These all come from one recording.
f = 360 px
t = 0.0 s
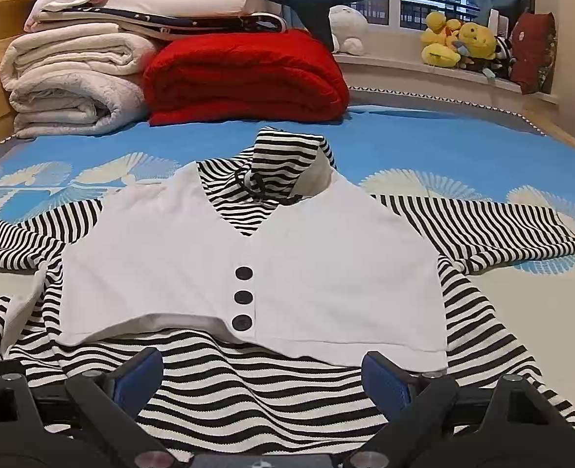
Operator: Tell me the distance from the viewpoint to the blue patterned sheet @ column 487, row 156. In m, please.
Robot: 0.844 m
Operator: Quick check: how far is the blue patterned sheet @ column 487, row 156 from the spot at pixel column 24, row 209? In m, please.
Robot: 1.096 m
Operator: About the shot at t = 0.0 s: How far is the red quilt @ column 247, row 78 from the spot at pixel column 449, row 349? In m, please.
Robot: 0.842 m
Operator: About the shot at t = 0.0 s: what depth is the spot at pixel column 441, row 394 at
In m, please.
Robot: 0.078 m
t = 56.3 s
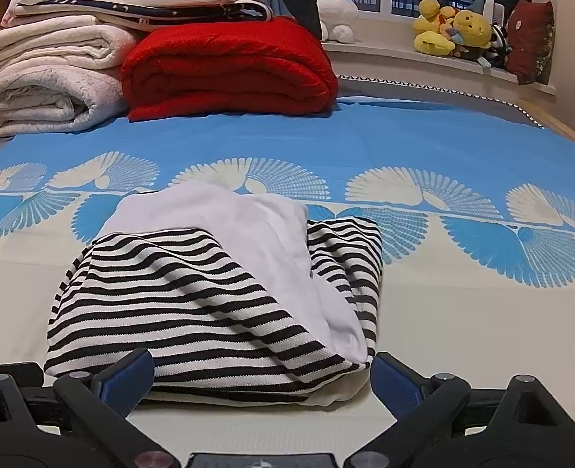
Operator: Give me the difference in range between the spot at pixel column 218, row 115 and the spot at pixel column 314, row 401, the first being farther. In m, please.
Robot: 0.662 m
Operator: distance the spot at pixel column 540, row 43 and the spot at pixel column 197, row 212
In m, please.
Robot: 1.537 m
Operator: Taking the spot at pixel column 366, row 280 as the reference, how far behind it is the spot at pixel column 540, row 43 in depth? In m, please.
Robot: 0.726 m
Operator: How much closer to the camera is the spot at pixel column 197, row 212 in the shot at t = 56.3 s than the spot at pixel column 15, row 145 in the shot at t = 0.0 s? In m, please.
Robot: 0.614 m
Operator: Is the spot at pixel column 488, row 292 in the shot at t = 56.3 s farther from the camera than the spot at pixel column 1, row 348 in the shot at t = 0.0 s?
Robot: Yes
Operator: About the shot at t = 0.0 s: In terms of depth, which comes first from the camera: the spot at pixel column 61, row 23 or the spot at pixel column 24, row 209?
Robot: The spot at pixel column 24, row 209
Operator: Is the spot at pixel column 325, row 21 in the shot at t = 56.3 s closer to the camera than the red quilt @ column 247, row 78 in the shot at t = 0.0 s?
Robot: No
